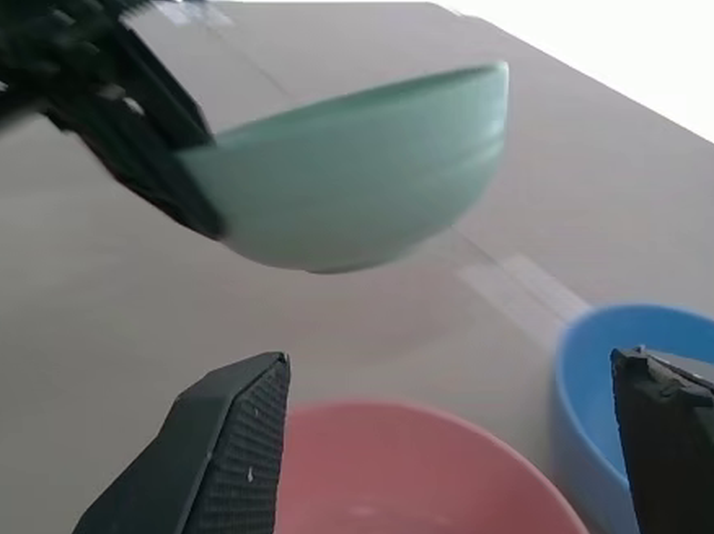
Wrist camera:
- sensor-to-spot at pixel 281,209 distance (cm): 21.2
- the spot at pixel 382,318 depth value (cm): 35.5
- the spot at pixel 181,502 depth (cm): 6.2
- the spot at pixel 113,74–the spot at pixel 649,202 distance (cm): 47.5
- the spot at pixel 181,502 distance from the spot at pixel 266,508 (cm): 2.4
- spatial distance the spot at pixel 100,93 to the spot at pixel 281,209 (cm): 6.7
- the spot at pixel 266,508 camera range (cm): 8.3
